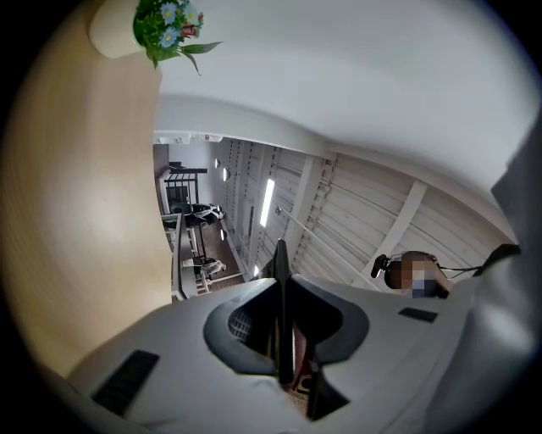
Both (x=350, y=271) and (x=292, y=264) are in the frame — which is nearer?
(x=350, y=271)

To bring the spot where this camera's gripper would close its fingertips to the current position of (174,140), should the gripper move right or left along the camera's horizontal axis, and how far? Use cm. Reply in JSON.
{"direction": "left", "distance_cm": 141.0}

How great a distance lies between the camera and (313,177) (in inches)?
85.27

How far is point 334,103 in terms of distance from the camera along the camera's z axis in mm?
507

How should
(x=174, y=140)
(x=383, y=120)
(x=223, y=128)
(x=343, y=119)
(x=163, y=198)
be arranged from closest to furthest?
(x=383, y=120), (x=343, y=119), (x=223, y=128), (x=174, y=140), (x=163, y=198)

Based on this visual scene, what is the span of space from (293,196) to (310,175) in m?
0.929

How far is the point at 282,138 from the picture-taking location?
1269 millimetres

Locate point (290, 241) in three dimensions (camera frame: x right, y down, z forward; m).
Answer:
(0.249, 0.628, 2.807)

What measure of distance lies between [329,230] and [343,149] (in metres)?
1.411

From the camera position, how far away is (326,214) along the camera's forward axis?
227.7 centimetres

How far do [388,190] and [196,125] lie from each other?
7.345ft

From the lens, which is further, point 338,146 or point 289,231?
point 289,231

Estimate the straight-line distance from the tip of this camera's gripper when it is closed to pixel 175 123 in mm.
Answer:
1259

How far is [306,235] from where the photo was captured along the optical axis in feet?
9.050

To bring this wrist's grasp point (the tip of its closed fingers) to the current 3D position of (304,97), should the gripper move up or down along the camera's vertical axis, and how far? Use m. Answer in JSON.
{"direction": "up", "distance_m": 0.671}

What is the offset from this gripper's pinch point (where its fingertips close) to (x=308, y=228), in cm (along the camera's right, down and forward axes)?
(61.0, 27.3, 256.5)

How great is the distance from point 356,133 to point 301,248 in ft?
8.436

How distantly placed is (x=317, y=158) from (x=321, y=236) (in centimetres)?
144.1

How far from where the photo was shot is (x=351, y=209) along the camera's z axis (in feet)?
6.181

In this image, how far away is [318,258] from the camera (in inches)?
99.62

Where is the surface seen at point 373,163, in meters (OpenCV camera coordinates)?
(1.318, -0.710, 1.497)

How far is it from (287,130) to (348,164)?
1164 millimetres

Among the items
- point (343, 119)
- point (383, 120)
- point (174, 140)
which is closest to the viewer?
point (383, 120)

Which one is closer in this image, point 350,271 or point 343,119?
point 343,119

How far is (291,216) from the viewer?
251.7cm

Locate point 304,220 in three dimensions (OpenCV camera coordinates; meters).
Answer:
(0.519, 0.160, 2.645)

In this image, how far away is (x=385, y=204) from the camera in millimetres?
1431
